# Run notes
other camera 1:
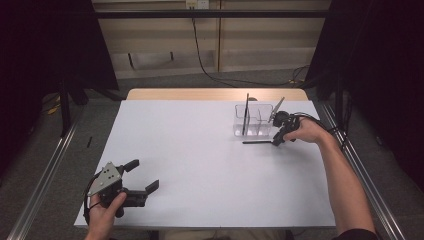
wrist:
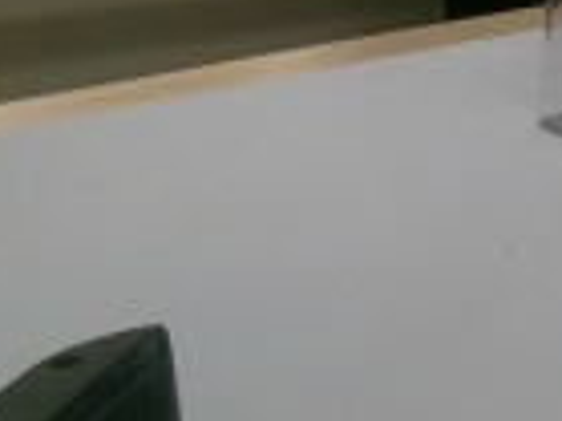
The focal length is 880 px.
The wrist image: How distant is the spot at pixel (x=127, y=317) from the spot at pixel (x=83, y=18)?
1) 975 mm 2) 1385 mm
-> 2
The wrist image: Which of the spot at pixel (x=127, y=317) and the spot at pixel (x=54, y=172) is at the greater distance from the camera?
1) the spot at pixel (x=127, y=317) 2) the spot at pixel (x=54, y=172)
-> 2
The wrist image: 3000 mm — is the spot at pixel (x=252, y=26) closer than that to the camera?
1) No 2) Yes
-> 2
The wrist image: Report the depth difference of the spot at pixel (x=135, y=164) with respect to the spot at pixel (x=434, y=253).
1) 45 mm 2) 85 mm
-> 2
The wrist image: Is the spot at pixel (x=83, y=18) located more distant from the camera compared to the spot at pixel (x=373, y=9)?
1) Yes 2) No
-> 2
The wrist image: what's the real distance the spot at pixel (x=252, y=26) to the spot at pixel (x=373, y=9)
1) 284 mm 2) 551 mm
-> 1
